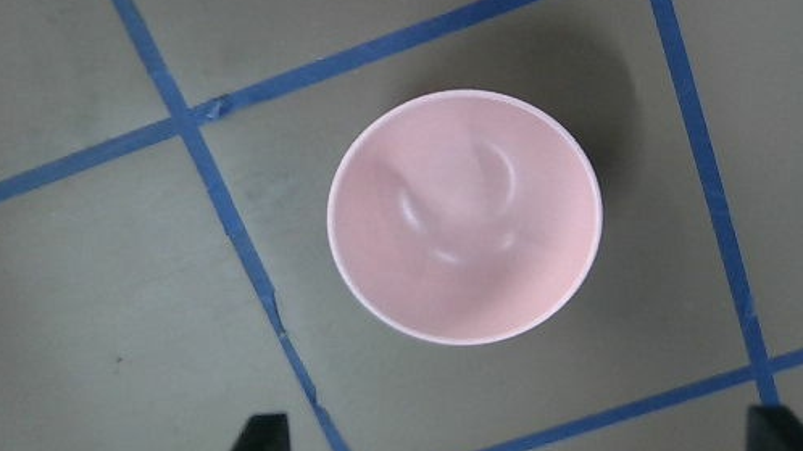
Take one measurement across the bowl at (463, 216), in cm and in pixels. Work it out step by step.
Real span ≈ 11.9 cm
Opposite edges: (328, 217), (600, 217)
Span in the image = 600 - 328 = 272 px
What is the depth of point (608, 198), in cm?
38.2
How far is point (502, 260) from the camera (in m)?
0.378
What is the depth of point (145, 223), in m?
0.384
